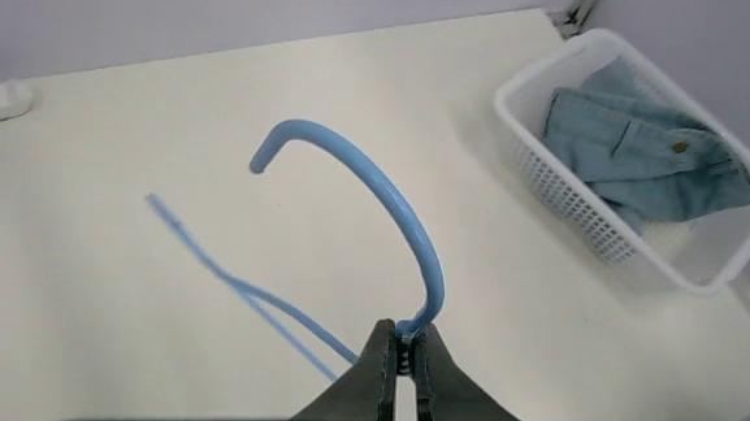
1. Could you tell me how long the white basket is in the real world (inches)? No need to be exact. Reply in plain English.
Taking its longest dimension, the white basket measures about 14 inches.
2. Report the point-to-point distance between the denim garment at x=651, y=159 and the white basket at x=699, y=254. Measure in inches. No need to be exact. Reply in plain English.
As the crow flies, the denim garment at x=651, y=159 to the white basket at x=699, y=254 is 5 inches.
